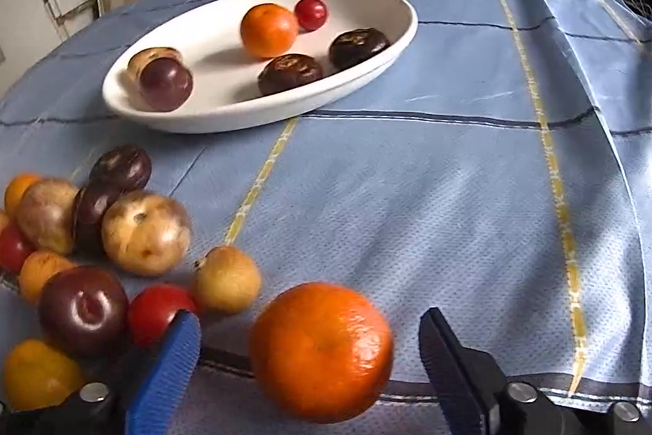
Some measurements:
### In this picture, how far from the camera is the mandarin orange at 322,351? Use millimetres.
104 millimetres

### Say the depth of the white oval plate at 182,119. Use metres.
0.206 metres

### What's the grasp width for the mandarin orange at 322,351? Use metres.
0.043 metres

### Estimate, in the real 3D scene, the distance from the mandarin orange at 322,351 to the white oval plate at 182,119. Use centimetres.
15.6 centimetres

